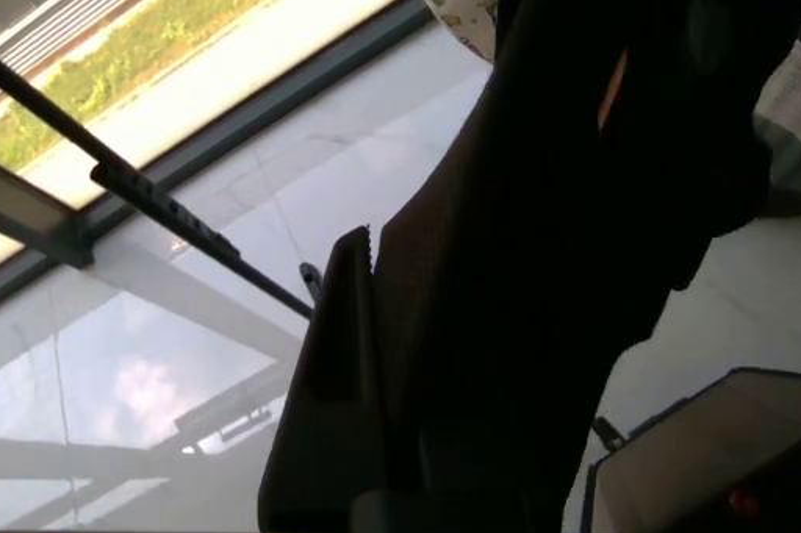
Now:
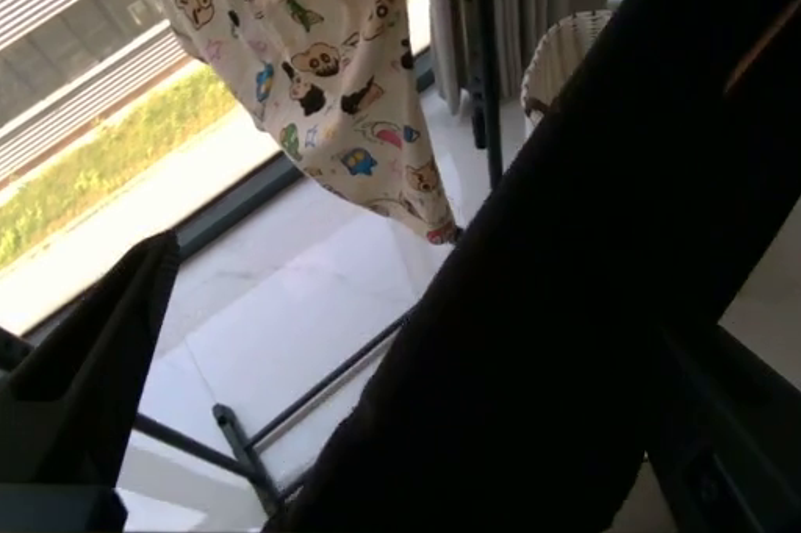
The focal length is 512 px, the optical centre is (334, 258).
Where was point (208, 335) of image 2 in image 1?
[295, 196]
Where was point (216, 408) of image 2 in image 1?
[303, 267]
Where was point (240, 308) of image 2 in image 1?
[327, 172]
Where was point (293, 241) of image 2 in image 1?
[385, 106]
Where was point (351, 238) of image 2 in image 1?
[448, 106]
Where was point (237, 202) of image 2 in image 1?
[328, 60]
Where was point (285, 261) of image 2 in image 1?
[376, 127]
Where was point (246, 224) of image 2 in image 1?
[337, 84]
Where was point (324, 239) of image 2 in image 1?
[419, 106]
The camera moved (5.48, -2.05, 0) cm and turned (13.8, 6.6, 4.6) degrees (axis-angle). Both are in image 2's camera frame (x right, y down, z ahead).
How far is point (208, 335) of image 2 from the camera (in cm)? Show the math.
Same point in image 1: (295, 196)
Lens distortion: small
Corrected for the turn = (295, 196) rotated by (-13.8, -6.6, -4.6) degrees = (235, 326)
Shift in x = 235 − 208 = 27 px
Pixels from centre = 235 − 334 = -99 px
Depth = (focal length × move right − pixels from centre × move ahead) / shift = (512 × 5.48 − (-99) × 0) / 27 = (2805.76 − 0) / 27 = 2805.76 / 27 = 103.9 cm
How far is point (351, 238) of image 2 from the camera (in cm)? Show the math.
Same point in image 1: (448, 106)
Lens distortion: small
Corrected for the turn = (448, 106) rotated by (-13.8, -6.6, -4.6) degrees = (377, 229)
Shift in x = 377 − 351 = 26 px
Pixels from centre = 377 − 334 = 43 px
Depth = (focal length × move right − pixels from centre × move ahead) / shift = (512 × 5.48 − 43 × 0) / 26 = (2805.76 − 0) / 26 = 2805.76 / 26 = 107.9 cm
